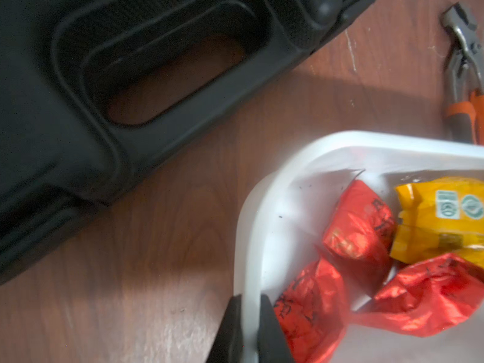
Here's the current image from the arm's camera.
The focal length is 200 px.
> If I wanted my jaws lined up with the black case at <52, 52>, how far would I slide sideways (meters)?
For the black case at <52, 52>: 0.056 m to the left.
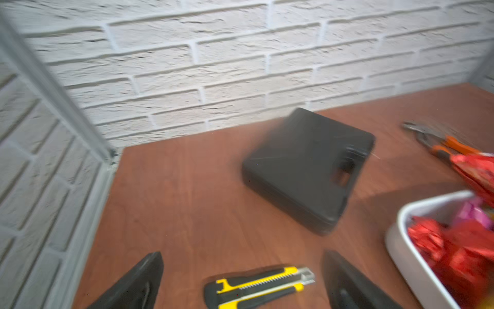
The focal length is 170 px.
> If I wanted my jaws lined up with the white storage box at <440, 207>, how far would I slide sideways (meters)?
For the white storage box at <440, 207>: 0.303 m to the right.
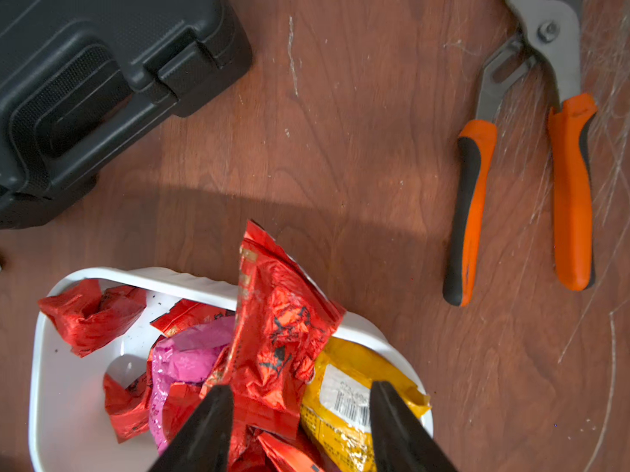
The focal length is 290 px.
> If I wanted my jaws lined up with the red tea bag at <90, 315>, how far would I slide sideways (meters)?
For the red tea bag at <90, 315>: 0.136 m to the left.
